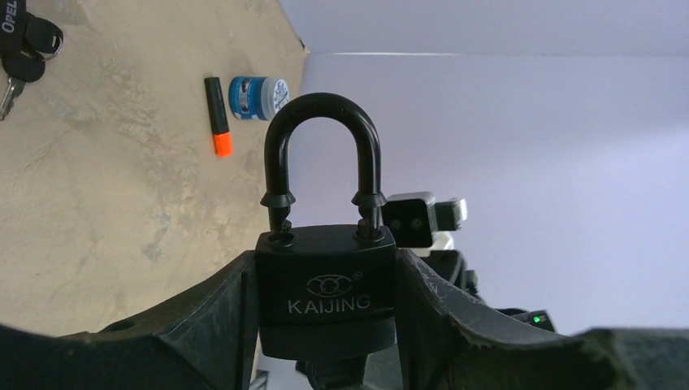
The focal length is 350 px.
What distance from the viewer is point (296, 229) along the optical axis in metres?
0.139

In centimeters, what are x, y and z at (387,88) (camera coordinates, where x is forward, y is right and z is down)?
(79.6, 8.7, -25.1)

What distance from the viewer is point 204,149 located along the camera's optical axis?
0.461m

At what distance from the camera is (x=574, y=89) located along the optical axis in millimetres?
728

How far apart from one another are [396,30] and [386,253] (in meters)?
0.711

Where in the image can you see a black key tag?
(10,18)

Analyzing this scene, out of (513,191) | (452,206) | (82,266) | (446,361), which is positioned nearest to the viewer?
(446,361)

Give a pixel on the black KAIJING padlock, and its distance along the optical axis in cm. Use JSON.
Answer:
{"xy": [325, 302], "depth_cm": 12.3}

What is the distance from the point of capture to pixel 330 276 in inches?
4.79

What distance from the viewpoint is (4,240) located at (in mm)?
245

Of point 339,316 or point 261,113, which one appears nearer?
point 339,316

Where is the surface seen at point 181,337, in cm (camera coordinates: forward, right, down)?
(6.8, -3.3, 2.7)

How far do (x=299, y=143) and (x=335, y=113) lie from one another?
70.6 centimetres

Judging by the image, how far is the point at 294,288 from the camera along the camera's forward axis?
122mm

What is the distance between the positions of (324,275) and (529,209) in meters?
0.682

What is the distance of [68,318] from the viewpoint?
297 millimetres

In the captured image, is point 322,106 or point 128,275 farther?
point 128,275

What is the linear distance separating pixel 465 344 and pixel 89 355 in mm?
57

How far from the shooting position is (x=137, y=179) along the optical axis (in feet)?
1.167

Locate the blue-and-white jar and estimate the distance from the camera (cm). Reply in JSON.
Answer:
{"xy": [258, 98], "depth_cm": 49.4}
